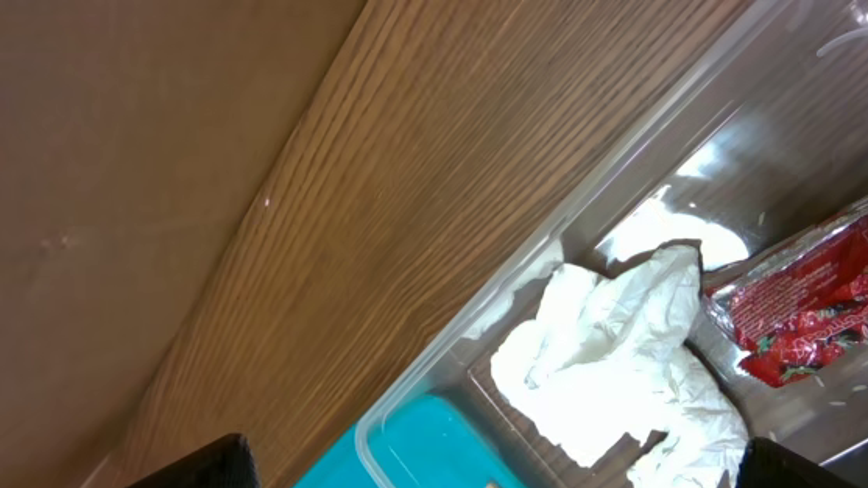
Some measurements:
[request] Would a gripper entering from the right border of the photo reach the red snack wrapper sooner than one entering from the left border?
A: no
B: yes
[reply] B
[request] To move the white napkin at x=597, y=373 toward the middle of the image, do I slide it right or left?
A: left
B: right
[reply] A
